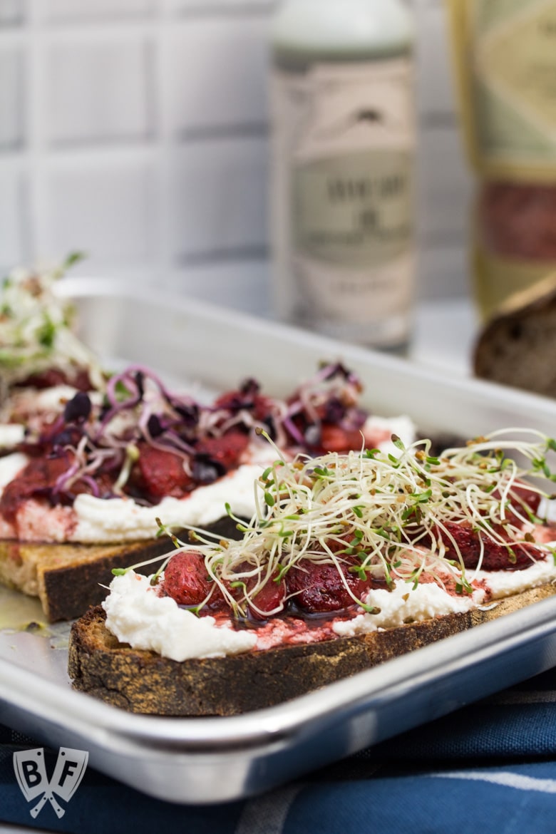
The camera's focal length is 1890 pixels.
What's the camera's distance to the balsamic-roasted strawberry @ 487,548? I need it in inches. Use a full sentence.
Seen from the camera, the balsamic-roasted strawberry @ 487,548 lies at a depth of 20.4 in.

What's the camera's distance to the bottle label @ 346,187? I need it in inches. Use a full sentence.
Seen from the camera, the bottle label @ 346,187 lies at a depth of 29.5 in.

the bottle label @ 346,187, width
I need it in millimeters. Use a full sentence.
In reality, the bottle label @ 346,187 is 55 mm wide.

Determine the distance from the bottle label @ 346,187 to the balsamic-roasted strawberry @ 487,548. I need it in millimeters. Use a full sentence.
The balsamic-roasted strawberry @ 487,548 lies at a distance from the bottle label @ 346,187 of about 266 mm.

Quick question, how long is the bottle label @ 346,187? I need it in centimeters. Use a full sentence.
Tip to tip, the bottle label @ 346,187 measures about 10.2 cm.

